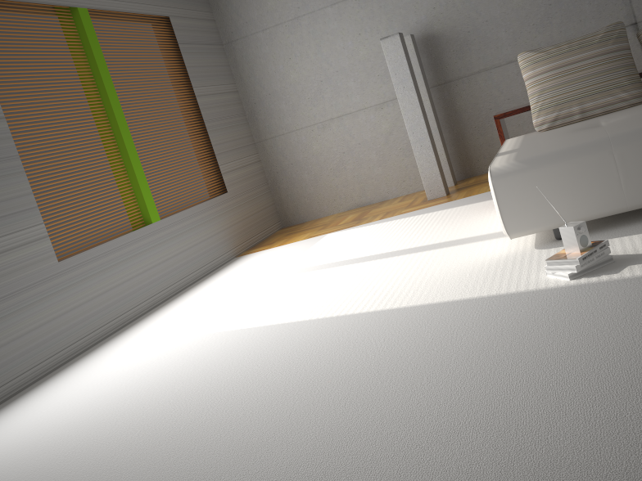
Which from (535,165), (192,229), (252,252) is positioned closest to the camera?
(535,165)

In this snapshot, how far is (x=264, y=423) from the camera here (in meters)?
2.83

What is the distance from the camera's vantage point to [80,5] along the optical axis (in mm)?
6198

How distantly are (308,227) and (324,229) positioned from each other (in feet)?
1.91

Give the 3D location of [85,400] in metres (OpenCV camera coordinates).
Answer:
(-1.26, 0.86, 4.00)

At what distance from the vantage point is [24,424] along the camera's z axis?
155 inches

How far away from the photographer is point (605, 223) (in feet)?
13.6

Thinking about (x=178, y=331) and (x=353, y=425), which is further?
(x=178, y=331)

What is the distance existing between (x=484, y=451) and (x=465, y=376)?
0.58 m

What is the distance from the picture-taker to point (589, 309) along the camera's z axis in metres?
2.89

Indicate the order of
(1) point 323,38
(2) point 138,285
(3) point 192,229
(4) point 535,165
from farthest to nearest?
1. (1) point 323,38
2. (3) point 192,229
3. (2) point 138,285
4. (4) point 535,165

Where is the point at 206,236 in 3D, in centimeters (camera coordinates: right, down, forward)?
(-113, -5, 722)

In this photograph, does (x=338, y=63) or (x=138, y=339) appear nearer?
(x=138, y=339)

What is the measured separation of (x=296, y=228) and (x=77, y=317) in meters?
3.53

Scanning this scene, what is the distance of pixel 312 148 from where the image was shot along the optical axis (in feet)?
28.1

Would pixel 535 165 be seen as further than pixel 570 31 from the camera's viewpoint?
No

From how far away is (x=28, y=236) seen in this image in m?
5.05

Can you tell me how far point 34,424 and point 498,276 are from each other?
8.28 feet

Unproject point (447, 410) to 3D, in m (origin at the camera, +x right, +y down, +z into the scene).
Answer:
(0.42, 0.56, 2.41)

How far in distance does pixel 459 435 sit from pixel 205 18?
7.11 metres

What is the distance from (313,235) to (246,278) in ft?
4.82

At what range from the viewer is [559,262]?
338cm

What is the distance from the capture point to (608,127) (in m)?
4.19
